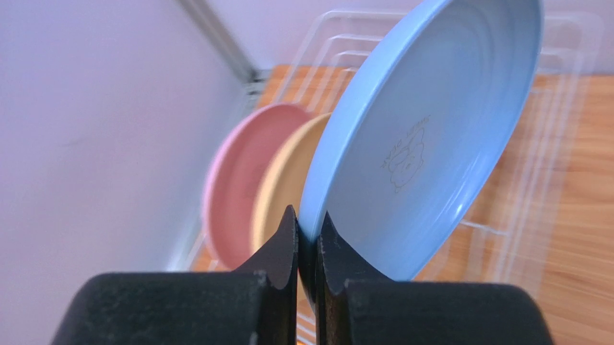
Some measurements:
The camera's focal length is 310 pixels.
<question>What's the straight distance from the point at x=16, y=56 over to the point at x=433, y=81 (inches)?</question>
<answer>16.3</answer>
<question>What's the depth to the point at x=16, y=56 (inches)?</question>
<answer>12.7</answer>
<question>As seen in the photo, which lies farther from the camera: the point at x=527, y=280 or the point at x=433, y=81?</question>
<answer>point at x=527, y=280</answer>
